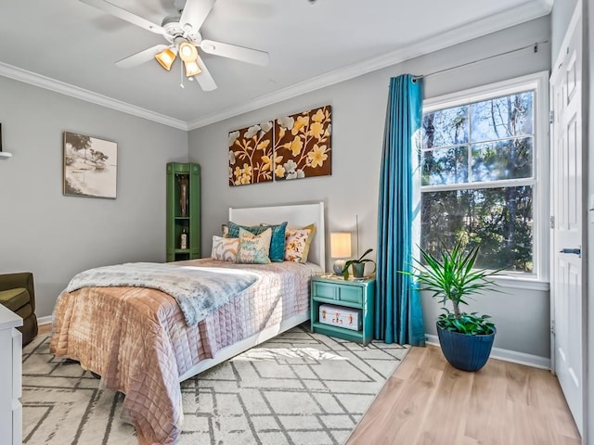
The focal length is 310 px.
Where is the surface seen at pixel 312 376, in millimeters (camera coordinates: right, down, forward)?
(106, 1073, 2162)

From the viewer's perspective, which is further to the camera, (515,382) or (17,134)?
(17,134)

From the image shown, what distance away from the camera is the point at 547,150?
2275 millimetres

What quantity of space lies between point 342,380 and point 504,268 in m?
1.55

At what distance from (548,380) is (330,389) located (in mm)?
1474

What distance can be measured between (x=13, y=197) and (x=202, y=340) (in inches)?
109

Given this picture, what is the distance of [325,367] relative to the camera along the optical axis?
7.56ft

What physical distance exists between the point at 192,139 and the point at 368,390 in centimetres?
424

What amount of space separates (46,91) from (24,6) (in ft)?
4.52

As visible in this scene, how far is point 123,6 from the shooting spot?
2.24 metres

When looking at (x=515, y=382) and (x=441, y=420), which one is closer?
(x=441, y=420)

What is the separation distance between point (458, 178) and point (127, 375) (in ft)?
9.35

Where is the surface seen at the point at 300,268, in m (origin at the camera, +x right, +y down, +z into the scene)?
(0.03, 0.45, 3.05)

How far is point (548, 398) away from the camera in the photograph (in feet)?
6.17

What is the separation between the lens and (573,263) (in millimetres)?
1648

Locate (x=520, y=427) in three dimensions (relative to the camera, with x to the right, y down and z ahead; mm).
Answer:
(1159, 1067, 1617)

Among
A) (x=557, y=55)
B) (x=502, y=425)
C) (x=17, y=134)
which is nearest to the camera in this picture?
(x=502, y=425)

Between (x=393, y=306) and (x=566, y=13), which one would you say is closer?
(x=566, y=13)

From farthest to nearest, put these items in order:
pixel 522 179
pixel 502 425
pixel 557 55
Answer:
pixel 522 179
pixel 557 55
pixel 502 425

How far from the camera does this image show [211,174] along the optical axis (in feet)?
15.0

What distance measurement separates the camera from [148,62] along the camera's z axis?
3.06m

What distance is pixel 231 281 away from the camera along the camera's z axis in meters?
2.19

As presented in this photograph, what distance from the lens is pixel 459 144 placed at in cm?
276
